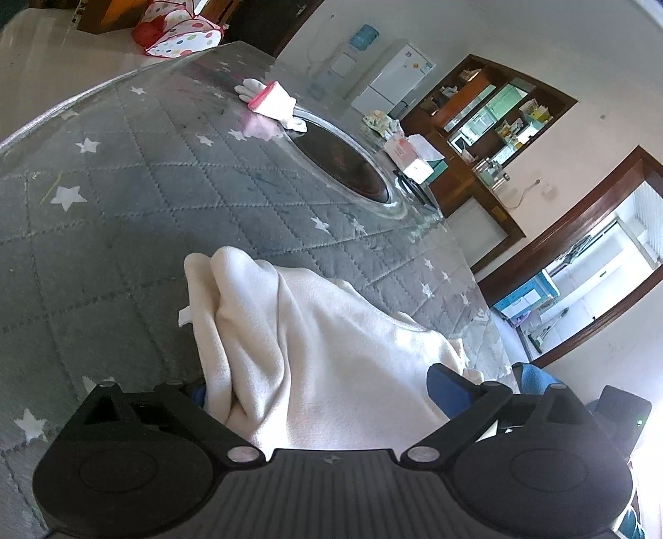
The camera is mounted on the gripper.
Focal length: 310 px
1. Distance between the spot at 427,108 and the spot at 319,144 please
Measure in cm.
About 432.1 centimetres apart.
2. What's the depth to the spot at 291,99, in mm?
Estimated at 401 millimetres.
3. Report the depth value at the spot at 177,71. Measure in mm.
It's 330 millimetres away.
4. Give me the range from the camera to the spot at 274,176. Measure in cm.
31.1 centimetres.
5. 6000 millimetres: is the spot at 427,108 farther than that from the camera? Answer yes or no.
No.
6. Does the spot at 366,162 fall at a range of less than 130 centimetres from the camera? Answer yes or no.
Yes.
